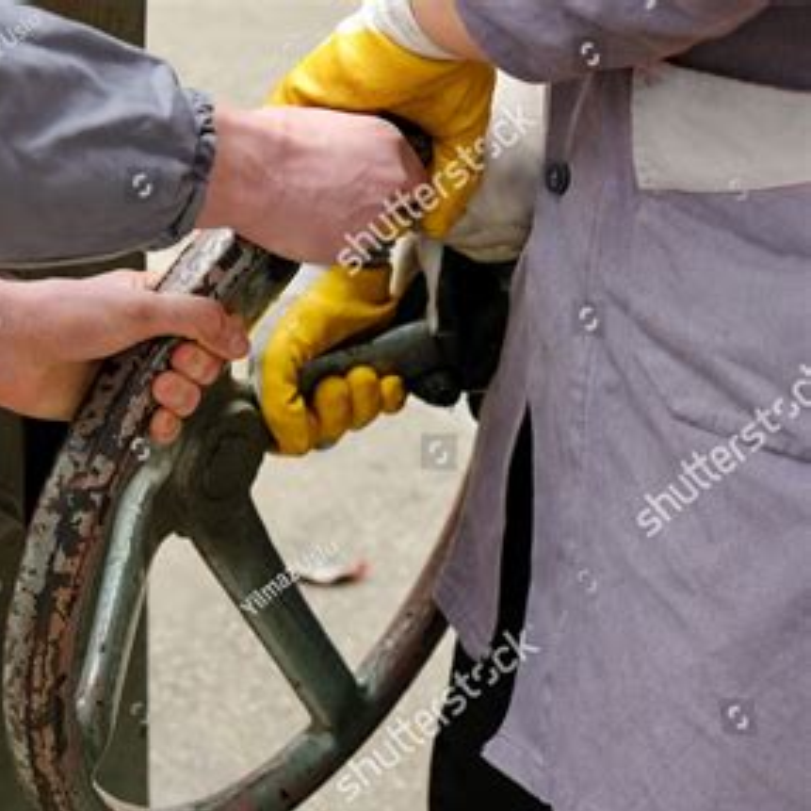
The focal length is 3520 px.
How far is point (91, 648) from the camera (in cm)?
200.2
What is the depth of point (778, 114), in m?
1.894
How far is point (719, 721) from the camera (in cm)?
195.0
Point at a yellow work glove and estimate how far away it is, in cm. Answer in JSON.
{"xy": [405, 97], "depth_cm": 199.3}
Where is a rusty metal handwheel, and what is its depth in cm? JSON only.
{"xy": [108, 594], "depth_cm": 200.3}
